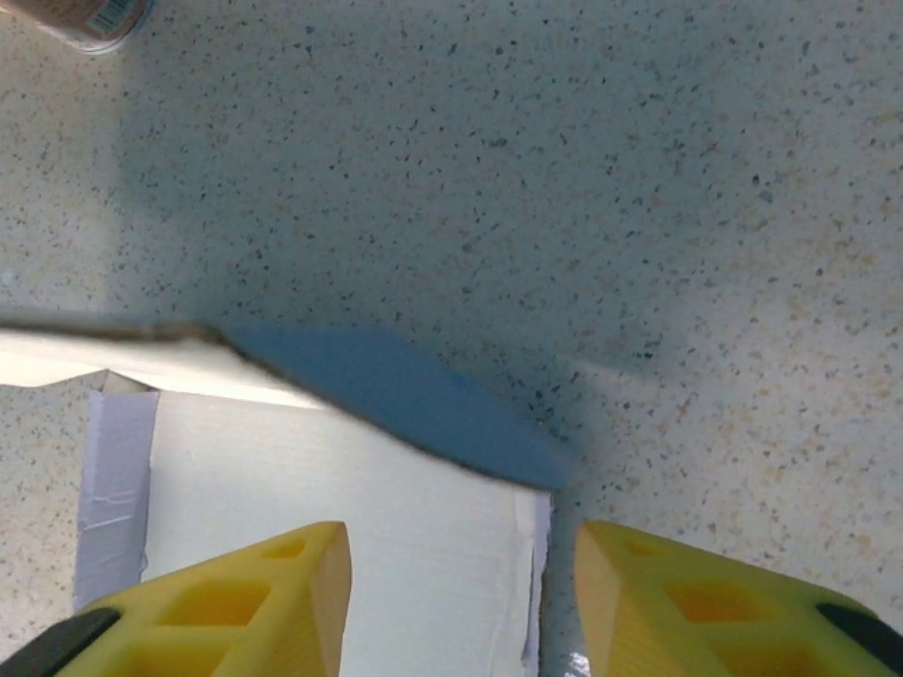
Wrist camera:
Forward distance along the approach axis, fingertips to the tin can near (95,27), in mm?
About 243 mm
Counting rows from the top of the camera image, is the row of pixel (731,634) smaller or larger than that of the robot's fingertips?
Larger
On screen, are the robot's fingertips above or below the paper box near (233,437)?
Below
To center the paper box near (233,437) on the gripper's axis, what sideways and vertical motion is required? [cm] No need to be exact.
11 cm to the left, 8 cm down
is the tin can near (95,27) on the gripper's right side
No
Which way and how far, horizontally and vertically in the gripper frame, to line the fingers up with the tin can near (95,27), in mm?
180 mm to the left, 93 mm up
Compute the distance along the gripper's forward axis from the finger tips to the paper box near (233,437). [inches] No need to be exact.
About 6 in
